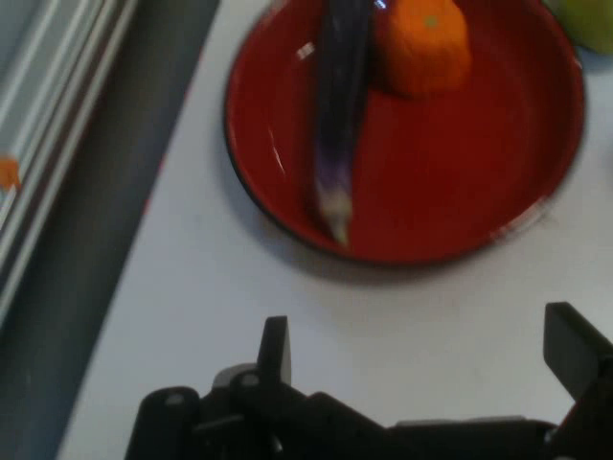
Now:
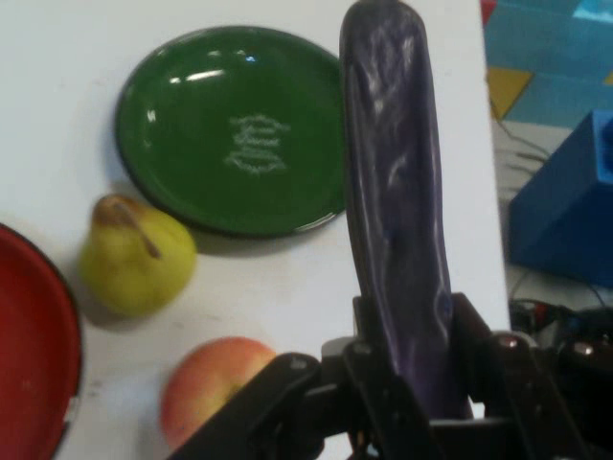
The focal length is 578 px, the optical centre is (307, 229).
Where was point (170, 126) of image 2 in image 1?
out of view
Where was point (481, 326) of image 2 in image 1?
on the gripper
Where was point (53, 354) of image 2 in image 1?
[545, 87]
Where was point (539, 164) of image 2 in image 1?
out of view
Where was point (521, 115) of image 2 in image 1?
out of view
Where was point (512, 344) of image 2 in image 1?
out of view
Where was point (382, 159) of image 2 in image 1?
out of view
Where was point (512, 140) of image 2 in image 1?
out of view
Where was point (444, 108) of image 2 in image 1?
out of view
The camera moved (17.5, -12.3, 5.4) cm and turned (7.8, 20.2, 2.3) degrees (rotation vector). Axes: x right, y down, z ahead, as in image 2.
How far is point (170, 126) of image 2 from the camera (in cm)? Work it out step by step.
In image 1: out of view, so can't triangulate
Depth ≈ 49.6 cm
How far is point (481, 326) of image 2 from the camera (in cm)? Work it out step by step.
In image 1: it moves with the camera, so can't triangulate
Depth ≈ 15.4 cm
